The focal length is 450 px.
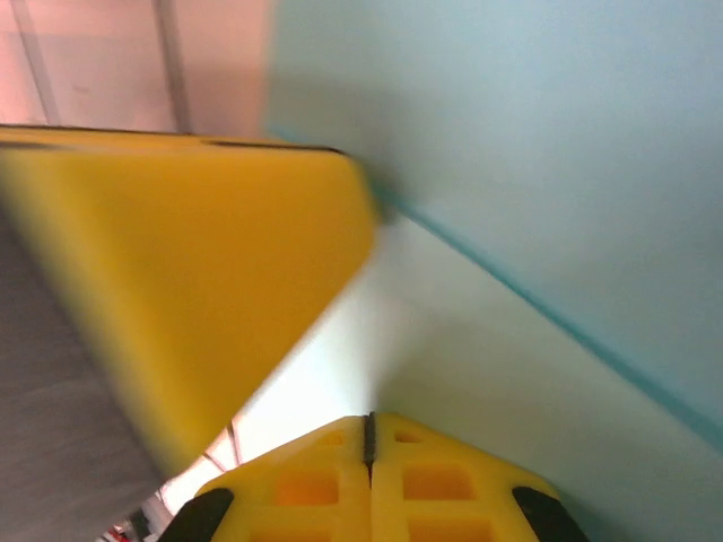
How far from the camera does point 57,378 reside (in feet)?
0.140

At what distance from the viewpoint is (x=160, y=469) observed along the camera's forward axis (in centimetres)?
4.7

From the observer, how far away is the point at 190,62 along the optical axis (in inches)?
3.85

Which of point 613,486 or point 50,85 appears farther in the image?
point 50,85

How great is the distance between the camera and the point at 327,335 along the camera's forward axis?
0.323 ft

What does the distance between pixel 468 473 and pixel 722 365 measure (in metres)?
0.037

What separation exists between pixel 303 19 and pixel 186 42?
1.49 inches

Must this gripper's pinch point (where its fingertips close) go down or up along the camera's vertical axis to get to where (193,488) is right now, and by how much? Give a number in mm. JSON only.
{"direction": "down", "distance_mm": 70}

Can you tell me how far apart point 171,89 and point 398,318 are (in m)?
0.079

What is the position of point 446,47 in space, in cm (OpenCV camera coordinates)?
(1.1, -3.0, 5.8)

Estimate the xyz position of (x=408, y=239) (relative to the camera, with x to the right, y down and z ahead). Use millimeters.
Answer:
(8, -6, 74)

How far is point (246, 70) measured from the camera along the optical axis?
86 millimetres

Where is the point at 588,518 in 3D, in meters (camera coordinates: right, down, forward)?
(0.035, 0.038, 0.069)

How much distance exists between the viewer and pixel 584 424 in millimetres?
63

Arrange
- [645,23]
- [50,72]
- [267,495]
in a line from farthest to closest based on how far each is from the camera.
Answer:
[50,72] > [267,495] > [645,23]

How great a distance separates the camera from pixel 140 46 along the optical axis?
0.359 feet

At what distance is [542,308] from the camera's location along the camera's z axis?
0.062 meters

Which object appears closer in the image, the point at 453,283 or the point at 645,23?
the point at 645,23

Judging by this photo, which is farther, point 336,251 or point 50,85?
point 50,85

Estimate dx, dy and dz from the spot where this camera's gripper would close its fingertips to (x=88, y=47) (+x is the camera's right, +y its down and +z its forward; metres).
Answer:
(-0.082, -0.101, 0.037)

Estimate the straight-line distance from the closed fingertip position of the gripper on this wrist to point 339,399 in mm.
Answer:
14

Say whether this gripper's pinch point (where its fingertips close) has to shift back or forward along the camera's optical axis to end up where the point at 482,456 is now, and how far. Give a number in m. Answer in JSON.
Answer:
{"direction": "back", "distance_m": 0.021}

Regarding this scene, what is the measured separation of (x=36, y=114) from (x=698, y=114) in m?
0.224

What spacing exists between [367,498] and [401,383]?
0.028 meters

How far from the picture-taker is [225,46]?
0.289ft

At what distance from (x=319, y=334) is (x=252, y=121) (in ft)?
0.156

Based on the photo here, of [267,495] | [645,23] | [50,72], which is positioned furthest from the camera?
[50,72]
